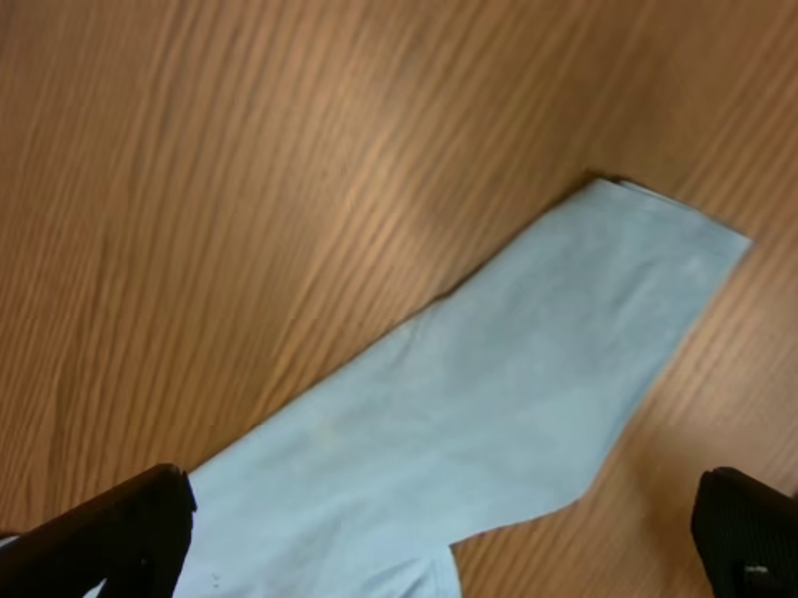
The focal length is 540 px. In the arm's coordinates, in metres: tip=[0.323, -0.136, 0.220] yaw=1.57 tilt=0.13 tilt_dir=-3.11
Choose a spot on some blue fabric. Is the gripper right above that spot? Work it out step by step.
Blue fabric: at (444, 441)
Going straight down, the gripper lands at: (446, 240)
Error right in the image ≈ -0.001 m
Error up in the image ≈ -0.132 m
Image right, in the arm's axes = (cos(yaw), sin(yaw)) = (cos(1.57), sin(1.57)) = (0.001, 1.000)
Image up, in the arm's axes = (-sin(yaw), cos(yaw)) = (-1.000, 0.001)
Move = error right * image right + error up * image up = -0.001 * (0.001, 1.000) + (-0.132) * (-1.000, 0.001) = (0.132, -0.001) m
Target = tip + move = (0.323, -0.136) + (0.132, -0.001) = (0.455, -0.137) m
Length of the move = sqrt(0.132^2 + (-0.001)^2) = 0.132 m
Lined up (within 0.02 m)? 0.132 >= 0.02, so no
